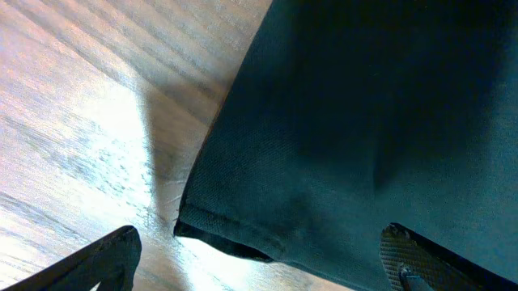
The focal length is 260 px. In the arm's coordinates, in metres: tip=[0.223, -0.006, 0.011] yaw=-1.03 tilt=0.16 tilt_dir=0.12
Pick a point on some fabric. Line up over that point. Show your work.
Fabric: pixel (362, 141)
Spot straight below the gripper: (255, 207)
Offset right in the picture ≈ 0.044 m
Offset up in the picture ≈ 0.031 m
Picture right, in the arm's axes = (cos(yaw), sin(yaw)) = (cos(-1.03), sin(-1.03)) = (0.515, -0.857)
Picture up, in the arm's axes = (-sin(yaw), cos(yaw)) = (0.857, 0.515)
Move = offset right · picture right + offset up · picture up = 0.044 · (0.515, -0.857) + 0.031 · (0.857, 0.515) = (0.049, -0.022) m
Goal = tip + move = (0.223, -0.006) + (0.049, -0.022) = (0.272, -0.028) m
Length of the move = √(0.049² + (-0.022)²) = 0.054 m
Already lined up (within 0.02 m)? 0.054 ≥ 0.02, so no
